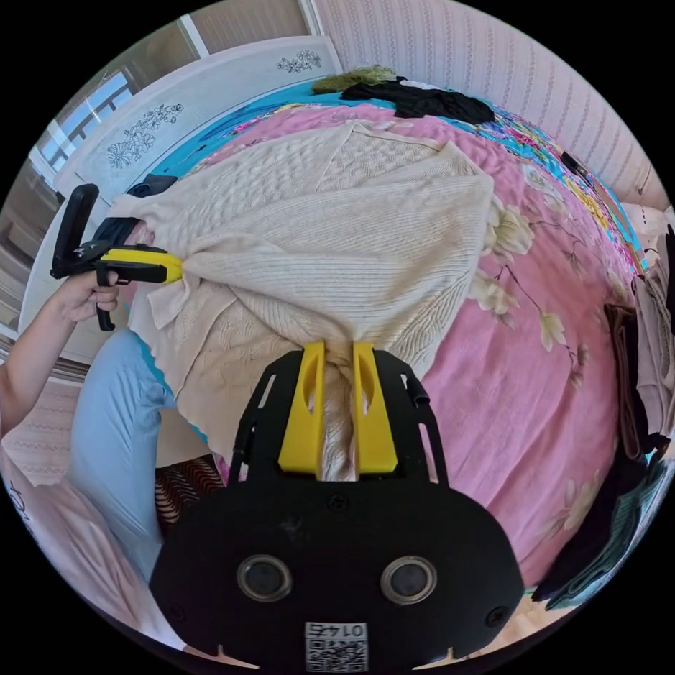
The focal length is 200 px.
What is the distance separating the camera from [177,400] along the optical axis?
250 mm

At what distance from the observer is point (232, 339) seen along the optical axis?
0.234 meters

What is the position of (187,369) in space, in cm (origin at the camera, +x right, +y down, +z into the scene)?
(-21.1, 4.3, 23.8)

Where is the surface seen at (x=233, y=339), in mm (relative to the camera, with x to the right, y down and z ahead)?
(-131, 2, 234)

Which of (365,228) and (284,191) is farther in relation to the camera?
(284,191)

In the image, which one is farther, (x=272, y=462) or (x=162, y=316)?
(x=162, y=316)

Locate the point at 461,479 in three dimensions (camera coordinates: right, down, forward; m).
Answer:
(0.137, 0.155, 0.162)

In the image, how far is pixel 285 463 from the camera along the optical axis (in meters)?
0.057

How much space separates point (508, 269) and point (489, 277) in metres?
0.043

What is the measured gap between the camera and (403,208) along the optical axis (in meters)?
0.251

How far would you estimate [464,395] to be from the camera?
0.189 m

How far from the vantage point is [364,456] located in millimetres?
60

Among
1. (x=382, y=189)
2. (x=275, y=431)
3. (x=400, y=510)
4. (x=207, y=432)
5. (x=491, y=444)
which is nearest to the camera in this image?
(x=400, y=510)

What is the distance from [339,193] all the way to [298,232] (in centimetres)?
10.2

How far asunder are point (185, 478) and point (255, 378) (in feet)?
1.772

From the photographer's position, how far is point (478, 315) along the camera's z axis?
20.8 cm

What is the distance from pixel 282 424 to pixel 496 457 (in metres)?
0.242

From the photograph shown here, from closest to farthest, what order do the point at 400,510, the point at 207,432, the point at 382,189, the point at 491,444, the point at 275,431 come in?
the point at 400,510 < the point at 275,431 < the point at 491,444 < the point at 207,432 < the point at 382,189

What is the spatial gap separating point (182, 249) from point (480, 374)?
1.690ft

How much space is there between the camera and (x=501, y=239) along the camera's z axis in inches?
9.37

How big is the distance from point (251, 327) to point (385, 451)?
21.6 centimetres

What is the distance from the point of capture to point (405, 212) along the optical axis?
0.809 ft

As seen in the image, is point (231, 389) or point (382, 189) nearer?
point (231, 389)
